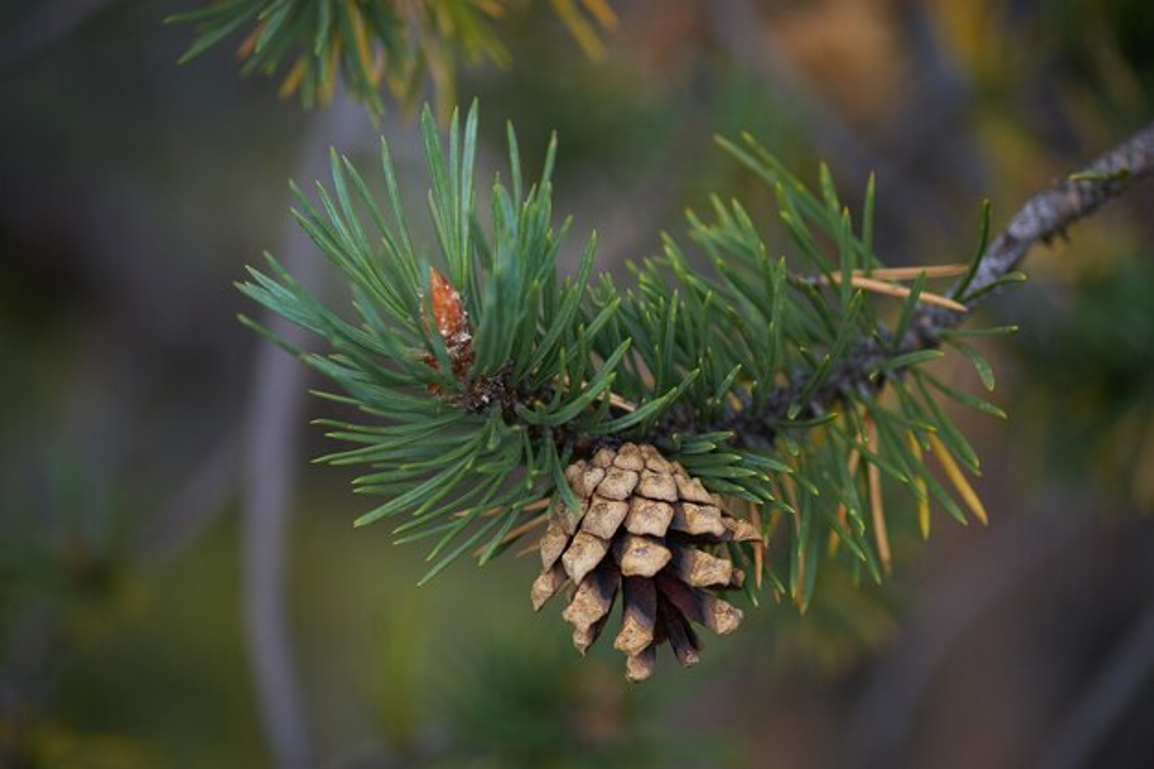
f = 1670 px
Q: Quick one: depth of the pine needle at (878, 504)?
Options: 14.5 inches | 25.5 inches | 8.3 inches | 4.7 inches
A: 14.5 inches
Q: Depth-wise, the pine branch at (653, 360) or the spot at (1097, 327): which comes first?
Options: the pine branch at (653, 360) | the spot at (1097, 327)
A: the pine branch at (653, 360)
Q: Let me check the distance from the pine needle at (878, 504) to the pine cone at (640, 556).
Options: 6.9 inches | 3.8 inches
A: 3.8 inches
Q: How far is the pine branch at (653, 360) away from the spot at (1048, 212)?
Options: 6.9 inches | 2.3 inches | 3.3 inches | 4.8 inches
A: 3.3 inches
Q: What depth would a depth sensor at the camera report for the pine cone at (640, 556)?
Options: 11.4 inches | 22.3 inches
A: 11.4 inches
Q: How much distance lies between the spot at (1140, 343) and the spot at (1097, 327), point to point?
A: 0.5 inches
Q: For the spot at (1140, 343) and the spot at (1048, 212), which is farther from the camera?
Options: the spot at (1048, 212) | the spot at (1140, 343)
A: the spot at (1140, 343)
